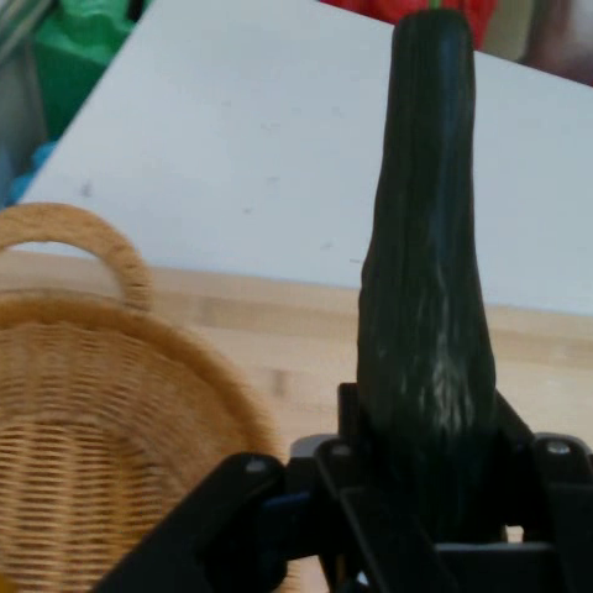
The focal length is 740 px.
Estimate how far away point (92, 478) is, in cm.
43.1
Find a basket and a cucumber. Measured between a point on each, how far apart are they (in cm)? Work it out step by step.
Basket: pixel (45, 409), depth ≈ 44.6 cm
Cucumber: pixel (425, 283), depth ≈ 15.1 cm
Difference in the image plane ≈ 18.3 cm
Depth difference = 44.6 − 15.1 = 29.5 cm
Distance = √(difference in the image plane² + depth difference²) = √(18.3² + 29.5²) = 34.7 cm
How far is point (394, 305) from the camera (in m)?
0.15
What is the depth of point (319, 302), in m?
0.52
